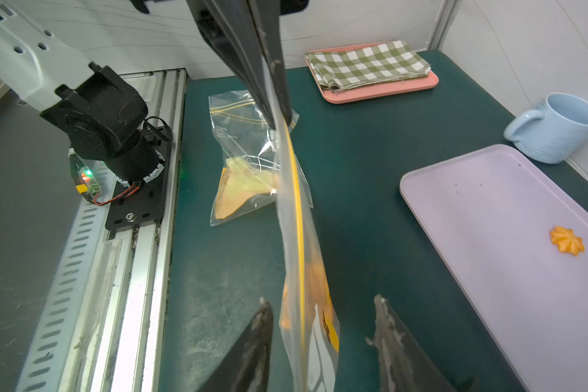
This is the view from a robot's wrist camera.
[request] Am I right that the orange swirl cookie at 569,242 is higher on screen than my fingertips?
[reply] yes
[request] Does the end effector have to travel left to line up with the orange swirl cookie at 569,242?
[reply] no
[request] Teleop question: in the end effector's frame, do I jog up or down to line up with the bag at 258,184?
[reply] down
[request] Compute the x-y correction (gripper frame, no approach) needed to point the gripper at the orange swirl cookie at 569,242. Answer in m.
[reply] right 0.373m and down 0.125m
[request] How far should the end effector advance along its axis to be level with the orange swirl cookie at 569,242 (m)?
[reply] 0.205m
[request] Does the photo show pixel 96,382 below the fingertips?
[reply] yes
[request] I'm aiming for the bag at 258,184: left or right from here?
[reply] left
